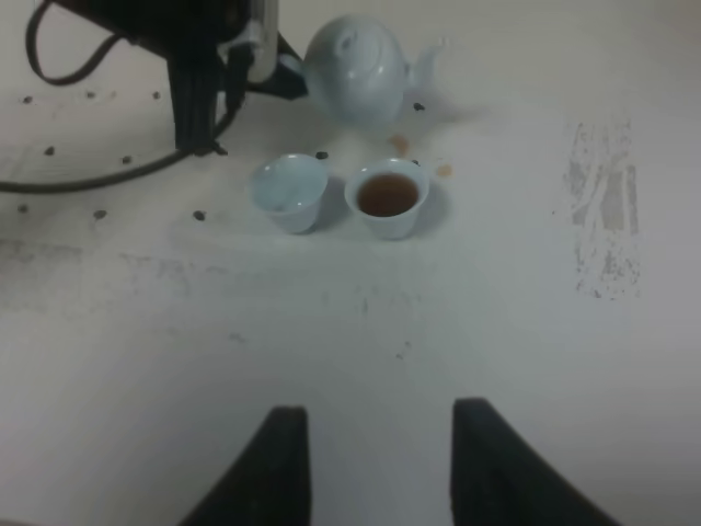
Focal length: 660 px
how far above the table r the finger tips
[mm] 247 millimetres
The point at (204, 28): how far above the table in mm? 161 millimetres
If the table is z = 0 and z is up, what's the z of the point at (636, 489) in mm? 0 millimetres
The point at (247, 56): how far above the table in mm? 136 millimetres
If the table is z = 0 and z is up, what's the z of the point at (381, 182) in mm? 33 millimetres
